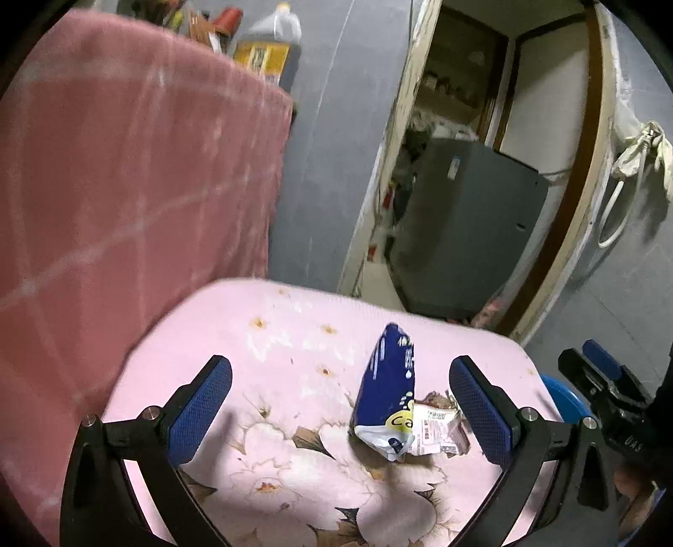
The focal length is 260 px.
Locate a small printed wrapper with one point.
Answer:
[435, 431]

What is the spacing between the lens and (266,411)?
159 mm

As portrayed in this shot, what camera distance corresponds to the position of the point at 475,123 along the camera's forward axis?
1436 millimetres

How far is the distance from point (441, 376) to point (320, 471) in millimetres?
160

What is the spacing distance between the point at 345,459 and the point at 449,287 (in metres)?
1.115

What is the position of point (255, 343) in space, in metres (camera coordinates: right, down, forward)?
(-0.070, 0.052, 0.208)

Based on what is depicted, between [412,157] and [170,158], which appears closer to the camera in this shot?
[170,158]

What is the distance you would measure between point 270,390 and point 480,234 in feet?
3.562

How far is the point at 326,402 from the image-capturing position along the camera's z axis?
0.185m

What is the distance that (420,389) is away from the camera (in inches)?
8.57

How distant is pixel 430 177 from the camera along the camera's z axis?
1143mm

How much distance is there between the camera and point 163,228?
18.0 centimetres

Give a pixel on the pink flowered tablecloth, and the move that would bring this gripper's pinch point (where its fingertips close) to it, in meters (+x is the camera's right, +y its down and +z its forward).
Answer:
(295,337), offset (-0.038, 0.014, 0.097)

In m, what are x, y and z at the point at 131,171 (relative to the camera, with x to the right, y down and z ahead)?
(-0.134, -0.072, 0.115)

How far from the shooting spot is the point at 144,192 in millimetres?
137

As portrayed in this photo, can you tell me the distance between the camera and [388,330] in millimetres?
261

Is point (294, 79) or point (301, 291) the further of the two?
point (294, 79)

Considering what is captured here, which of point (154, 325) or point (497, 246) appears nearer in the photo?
point (154, 325)

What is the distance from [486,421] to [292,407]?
0.139m
